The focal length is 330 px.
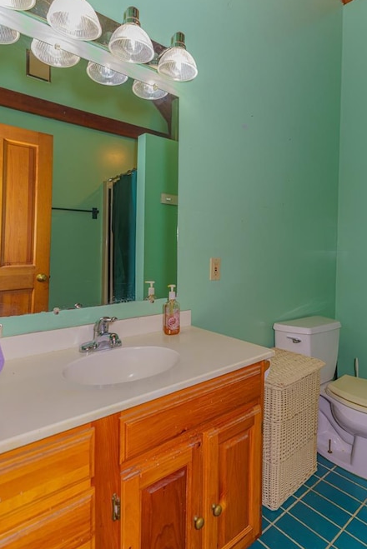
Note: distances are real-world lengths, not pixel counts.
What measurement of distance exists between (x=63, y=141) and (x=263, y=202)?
118cm

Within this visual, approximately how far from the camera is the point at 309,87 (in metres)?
2.16

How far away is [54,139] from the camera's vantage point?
122 cm

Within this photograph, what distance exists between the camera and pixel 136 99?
1.40 m

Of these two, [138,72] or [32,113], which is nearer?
[32,113]

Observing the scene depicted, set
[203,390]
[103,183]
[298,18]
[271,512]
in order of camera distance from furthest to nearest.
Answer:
[298,18] > [271,512] > [103,183] > [203,390]

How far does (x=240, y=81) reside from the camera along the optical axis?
174cm

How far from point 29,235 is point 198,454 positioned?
94cm

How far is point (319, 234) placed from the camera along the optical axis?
7.73 feet

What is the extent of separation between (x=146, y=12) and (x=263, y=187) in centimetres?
105

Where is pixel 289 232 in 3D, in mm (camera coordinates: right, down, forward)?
(711, -290, 2123)

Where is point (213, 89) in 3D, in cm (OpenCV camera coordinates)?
(16, -96, 163)

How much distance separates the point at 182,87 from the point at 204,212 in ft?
1.99

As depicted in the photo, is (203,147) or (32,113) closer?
(32,113)

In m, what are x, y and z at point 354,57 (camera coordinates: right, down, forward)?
(1.29, -1.65, 2.32)

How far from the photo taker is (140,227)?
1.49m

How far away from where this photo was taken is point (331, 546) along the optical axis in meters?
1.39

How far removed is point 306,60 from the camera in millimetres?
2118

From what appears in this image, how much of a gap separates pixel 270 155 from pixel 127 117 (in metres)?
0.97

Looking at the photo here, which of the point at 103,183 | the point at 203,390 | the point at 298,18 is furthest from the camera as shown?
the point at 298,18

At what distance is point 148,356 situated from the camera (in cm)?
132

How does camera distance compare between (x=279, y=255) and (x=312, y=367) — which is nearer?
(x=312, y=367)

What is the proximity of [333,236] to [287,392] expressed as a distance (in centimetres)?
143
